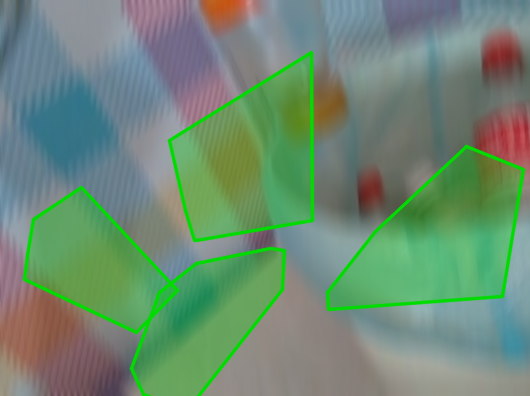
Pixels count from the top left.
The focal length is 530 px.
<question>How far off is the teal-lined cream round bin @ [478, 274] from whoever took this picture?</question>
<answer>250 millimetres</answer>
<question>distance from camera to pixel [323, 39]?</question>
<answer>269 millimetres</answer>
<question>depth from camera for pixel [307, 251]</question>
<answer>311 millimetres</answer>
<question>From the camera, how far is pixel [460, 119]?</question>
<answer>472 millimetres</answer>
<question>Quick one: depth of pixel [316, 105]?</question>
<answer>279 millimetres</answer>
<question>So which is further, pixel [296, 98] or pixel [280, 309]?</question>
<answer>pixel [280, 309]</answer>
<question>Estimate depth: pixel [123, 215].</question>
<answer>703 millimetres</answer>
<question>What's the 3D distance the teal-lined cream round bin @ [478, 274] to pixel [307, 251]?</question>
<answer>100 millimetres</answer>
